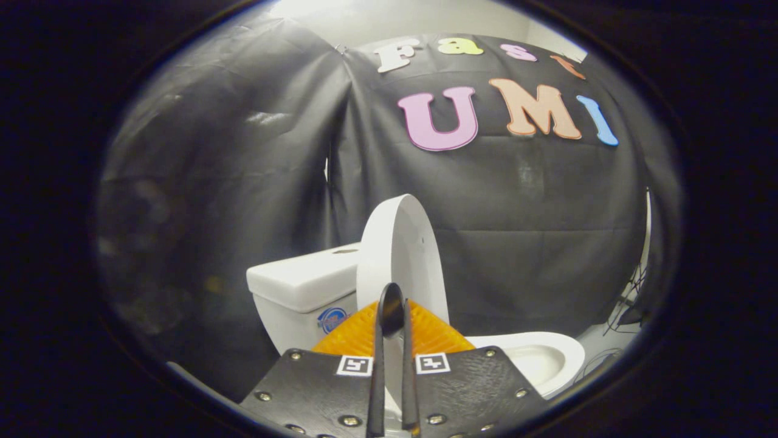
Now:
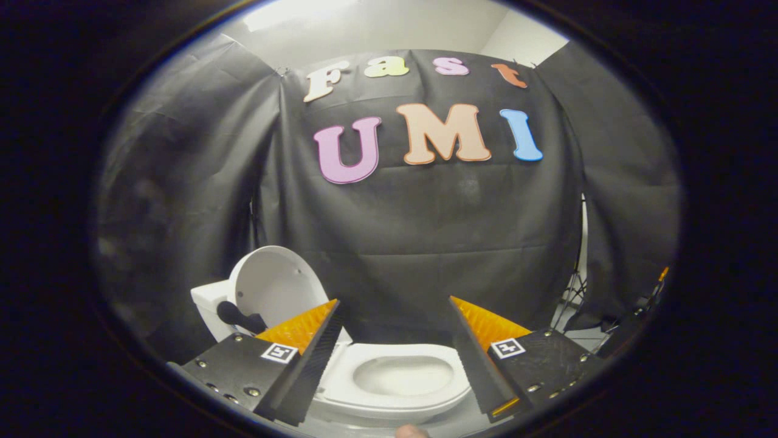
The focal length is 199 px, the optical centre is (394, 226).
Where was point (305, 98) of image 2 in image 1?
[379, 69]
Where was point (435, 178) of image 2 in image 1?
[536, 151]
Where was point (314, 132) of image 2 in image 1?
[398, 99]
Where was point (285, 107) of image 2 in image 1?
[355, 79]
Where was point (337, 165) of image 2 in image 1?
[430, 131]
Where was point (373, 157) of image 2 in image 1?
[472, 125]
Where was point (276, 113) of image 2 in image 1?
[347, 82]
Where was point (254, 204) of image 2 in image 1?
[330, 170]
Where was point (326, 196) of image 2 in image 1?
[416, 164]
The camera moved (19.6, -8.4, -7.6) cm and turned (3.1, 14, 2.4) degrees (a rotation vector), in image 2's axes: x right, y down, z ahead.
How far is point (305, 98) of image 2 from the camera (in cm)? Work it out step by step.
Same point in image 1: (379, 69)
Lens distortion: too large to triangulate
Depth ≈ 79.4 cm
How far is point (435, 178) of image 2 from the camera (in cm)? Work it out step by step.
Same point in image 1: (536, 151)
Lens distortion: too large to triangulate
Depth ≈ 72.3 cm
